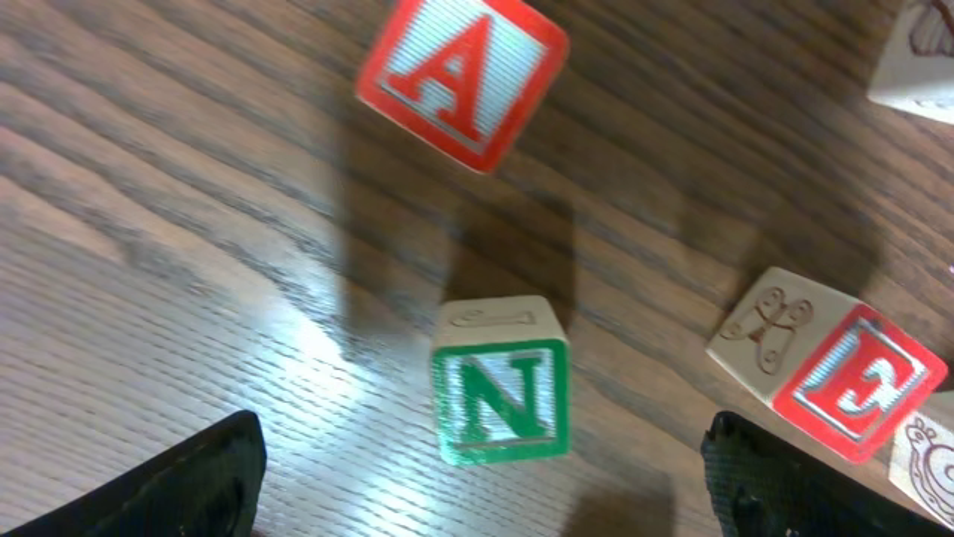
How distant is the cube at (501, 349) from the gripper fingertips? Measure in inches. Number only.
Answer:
0.7
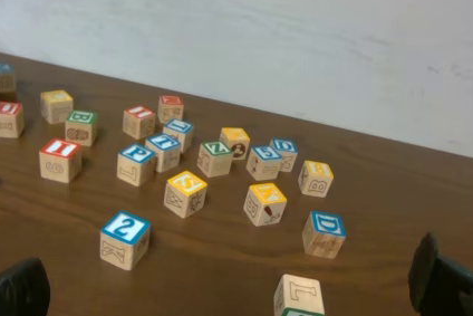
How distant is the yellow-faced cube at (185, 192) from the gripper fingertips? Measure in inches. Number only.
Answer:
9.9
